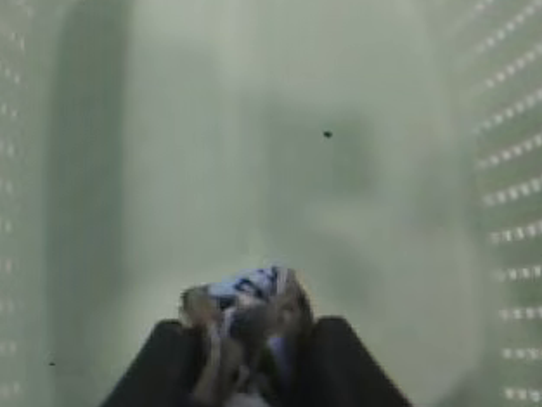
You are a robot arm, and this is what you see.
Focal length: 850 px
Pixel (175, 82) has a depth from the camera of 9.9 inches.
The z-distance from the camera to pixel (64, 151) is 9.5 inches.
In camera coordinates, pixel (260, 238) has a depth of 9.6 inches.
